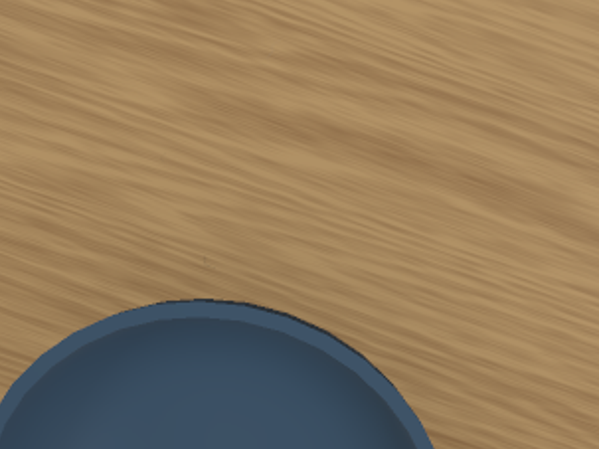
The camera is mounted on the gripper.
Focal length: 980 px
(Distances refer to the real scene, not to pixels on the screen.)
From pixel (546, 82), how far is pixel (366, 38)? Tell me briefly. Answer: About 0.036m.
At what distance from the camera does pixel (546, 82) appear? Tell me briefly. Answer: About 0.190m.
Measure pixel (12, 448) to pixel (46, 173), straight line. Tell me briefly. Answer: Approximately 0.056m.
